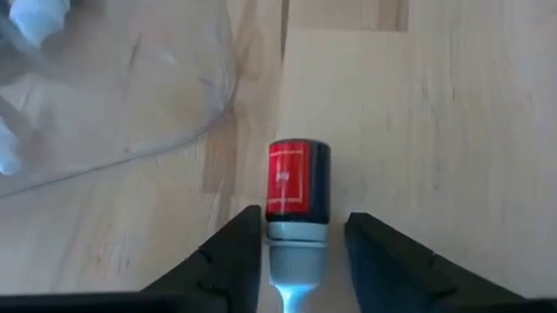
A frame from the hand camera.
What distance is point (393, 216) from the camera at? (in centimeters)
The camera is 10.6 cm from point (393, 216).
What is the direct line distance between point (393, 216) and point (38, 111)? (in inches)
Straight line: 4.9 in.
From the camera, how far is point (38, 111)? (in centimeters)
12.2 cm or so.
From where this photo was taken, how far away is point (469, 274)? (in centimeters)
I'd estimate 6.7 cm.
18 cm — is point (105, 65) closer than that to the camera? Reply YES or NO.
YES
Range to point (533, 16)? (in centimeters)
12.0 cm.
